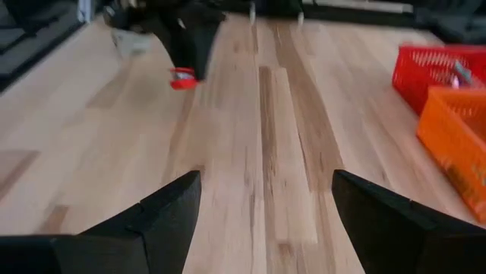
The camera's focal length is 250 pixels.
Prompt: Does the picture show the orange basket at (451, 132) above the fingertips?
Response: yes

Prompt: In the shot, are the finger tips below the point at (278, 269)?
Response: no

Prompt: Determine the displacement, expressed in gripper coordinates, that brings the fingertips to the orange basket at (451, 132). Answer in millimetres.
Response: right 199, then down 28, then forward 142

